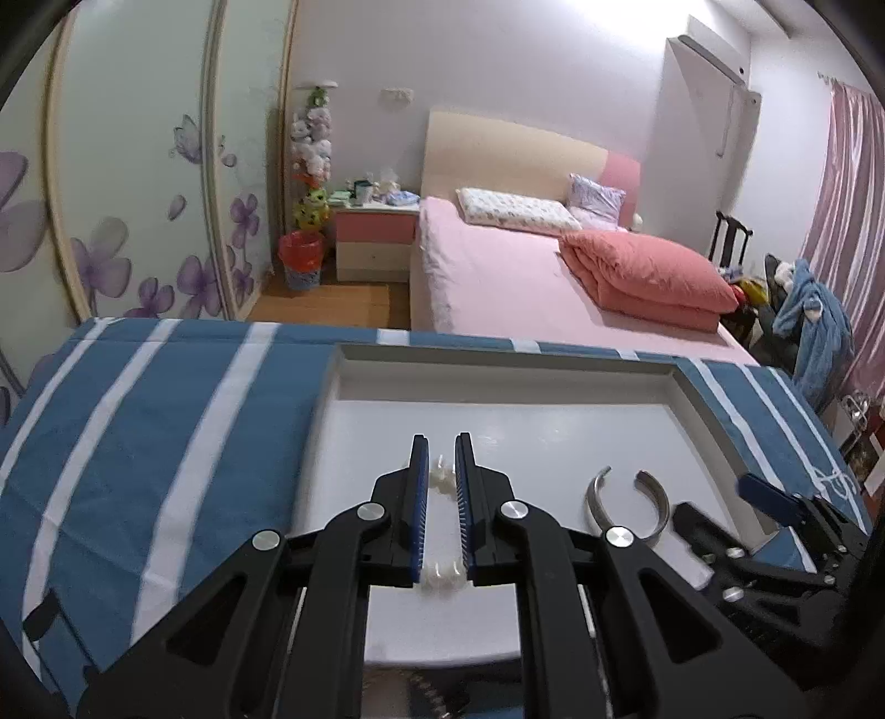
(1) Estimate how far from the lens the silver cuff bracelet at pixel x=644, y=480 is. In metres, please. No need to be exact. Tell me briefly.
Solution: 0.21 m or so.
